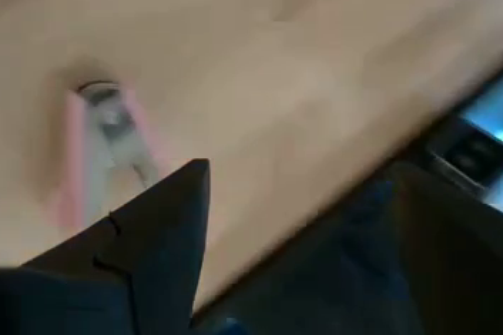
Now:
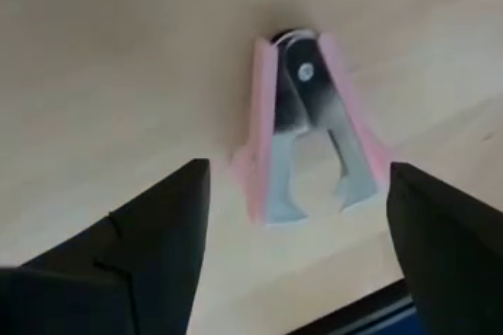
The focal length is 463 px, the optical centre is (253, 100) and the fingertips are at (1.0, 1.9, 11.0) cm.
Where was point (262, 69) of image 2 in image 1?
[72, 114]
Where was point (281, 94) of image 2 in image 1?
[90, 135]
